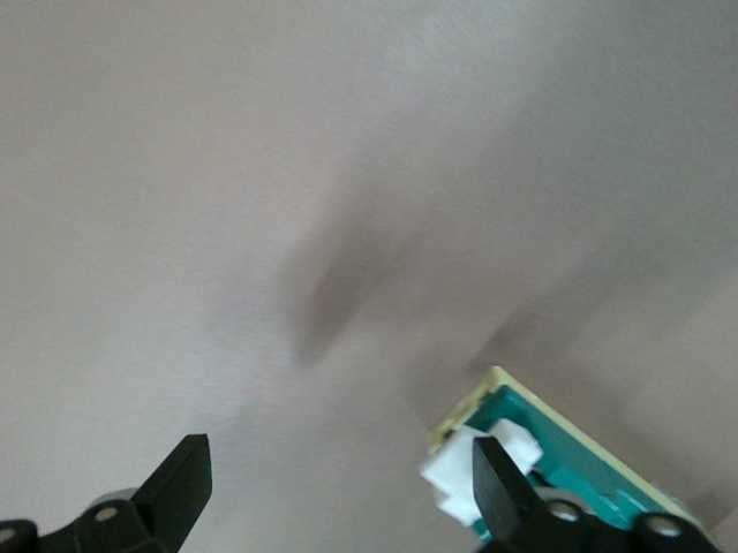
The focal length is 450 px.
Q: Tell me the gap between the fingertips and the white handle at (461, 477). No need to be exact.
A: About 4 cm.
